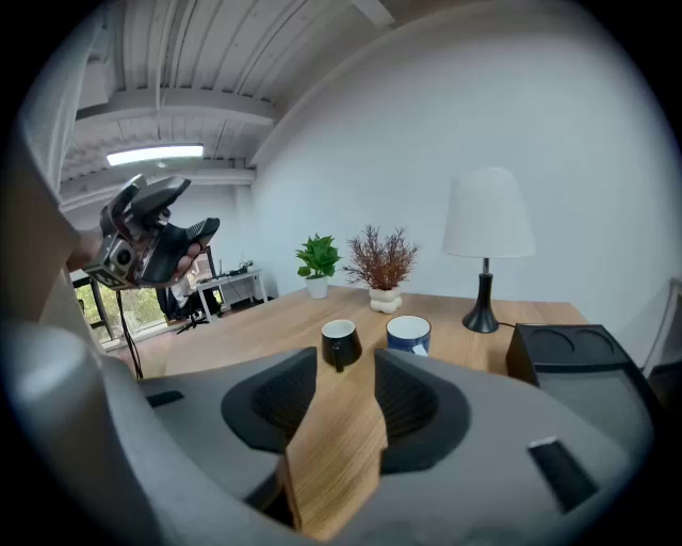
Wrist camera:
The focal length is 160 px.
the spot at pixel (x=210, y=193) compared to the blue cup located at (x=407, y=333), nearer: The blue cup located at (x=407, y=333).
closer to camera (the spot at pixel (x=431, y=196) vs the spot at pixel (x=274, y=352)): The spot at pixel (x=274, y=352).
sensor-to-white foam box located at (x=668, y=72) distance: White foam box not found.
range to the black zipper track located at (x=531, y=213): Not in this picture.
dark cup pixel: (x=339, y=344)
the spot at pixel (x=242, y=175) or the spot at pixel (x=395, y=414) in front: The spot at pixel (x=395, y=414).
